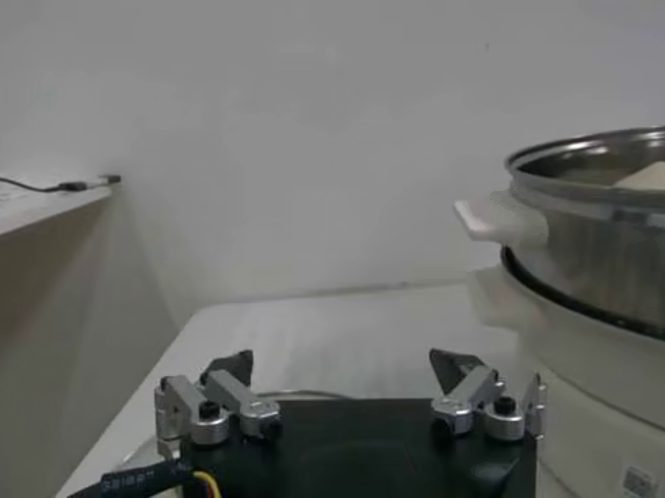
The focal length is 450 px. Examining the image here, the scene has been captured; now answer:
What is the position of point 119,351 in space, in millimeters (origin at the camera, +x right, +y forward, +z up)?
(-383, 783, -184)

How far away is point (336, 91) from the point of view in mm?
633

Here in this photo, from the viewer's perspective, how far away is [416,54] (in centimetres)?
61.2

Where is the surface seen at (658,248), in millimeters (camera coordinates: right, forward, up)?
(155, 216, 0)

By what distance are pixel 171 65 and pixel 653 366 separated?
2.154ft

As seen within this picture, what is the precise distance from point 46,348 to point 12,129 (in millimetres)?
388

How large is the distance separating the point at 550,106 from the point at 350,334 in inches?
16.16

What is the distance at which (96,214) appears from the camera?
2.342ft

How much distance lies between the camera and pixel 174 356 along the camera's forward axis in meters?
0.583

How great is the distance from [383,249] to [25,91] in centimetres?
60.4

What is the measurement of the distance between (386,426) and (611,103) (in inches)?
24.57

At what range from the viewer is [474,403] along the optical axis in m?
0.171

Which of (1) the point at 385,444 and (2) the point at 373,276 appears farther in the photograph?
(2) the point at 373,276

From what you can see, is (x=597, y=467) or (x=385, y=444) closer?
(x=385, y=444)

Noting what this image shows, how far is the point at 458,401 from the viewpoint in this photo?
17.1 centimetres

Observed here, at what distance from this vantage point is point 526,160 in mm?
365

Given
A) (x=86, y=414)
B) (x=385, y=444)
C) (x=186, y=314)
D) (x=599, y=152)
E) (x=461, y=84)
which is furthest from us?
(x=86, y=414)

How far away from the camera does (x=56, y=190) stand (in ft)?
2.128

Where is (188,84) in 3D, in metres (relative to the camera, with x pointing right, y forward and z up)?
(-0.210, 0.646, 0.239)

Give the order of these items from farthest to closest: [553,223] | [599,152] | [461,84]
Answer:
1. [461,84]
2. [599,152]
3. [553,223]

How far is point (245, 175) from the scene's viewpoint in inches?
26.64

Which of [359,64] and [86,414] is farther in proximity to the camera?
[86,414]

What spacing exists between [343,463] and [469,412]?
0.052 m
